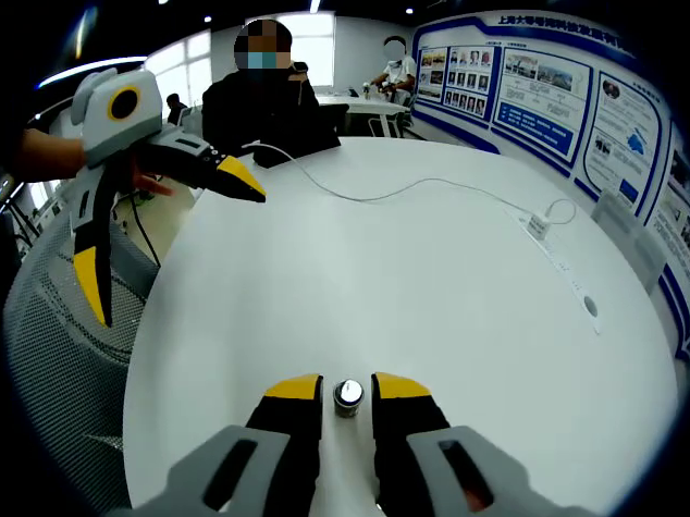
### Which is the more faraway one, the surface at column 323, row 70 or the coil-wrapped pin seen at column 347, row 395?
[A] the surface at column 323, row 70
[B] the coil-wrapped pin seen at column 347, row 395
A

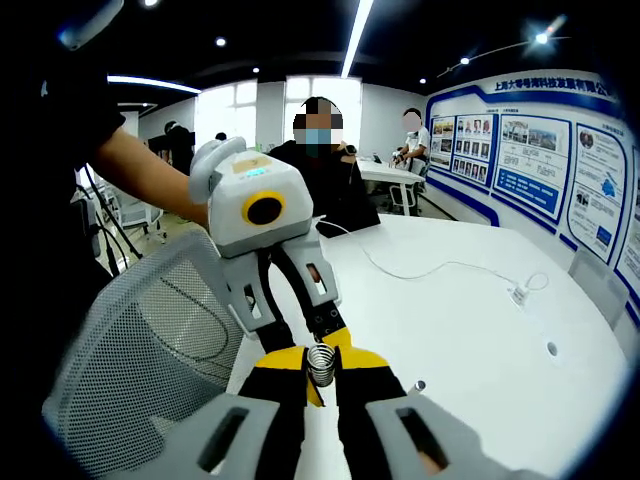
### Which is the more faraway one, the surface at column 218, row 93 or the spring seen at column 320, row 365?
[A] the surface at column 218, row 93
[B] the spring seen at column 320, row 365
A

